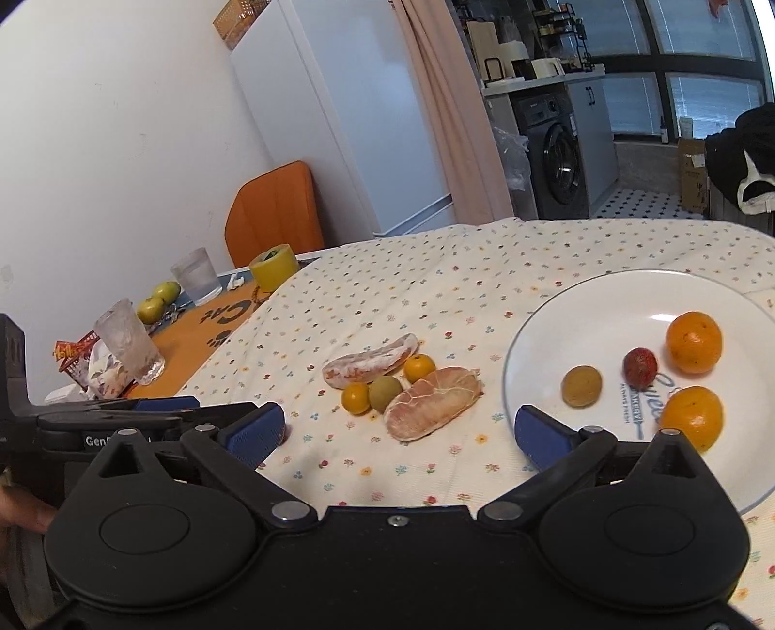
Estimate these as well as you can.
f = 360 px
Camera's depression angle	31°
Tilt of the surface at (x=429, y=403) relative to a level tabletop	28°
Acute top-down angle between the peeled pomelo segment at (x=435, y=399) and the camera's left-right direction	28°
